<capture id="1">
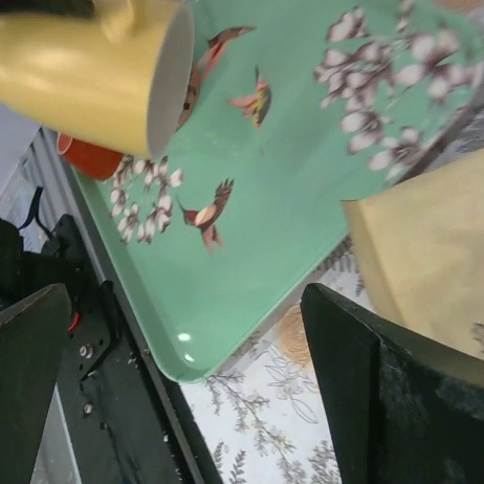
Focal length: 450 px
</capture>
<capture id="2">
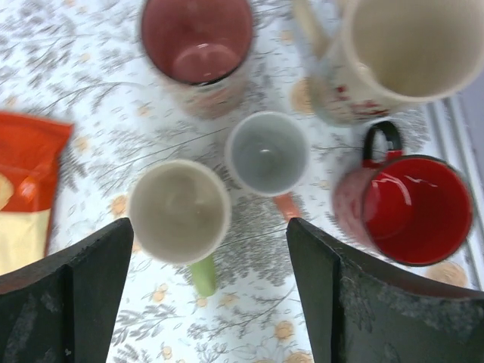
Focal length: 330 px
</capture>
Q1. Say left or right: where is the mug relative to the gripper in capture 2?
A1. Right

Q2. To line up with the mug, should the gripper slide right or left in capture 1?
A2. Left

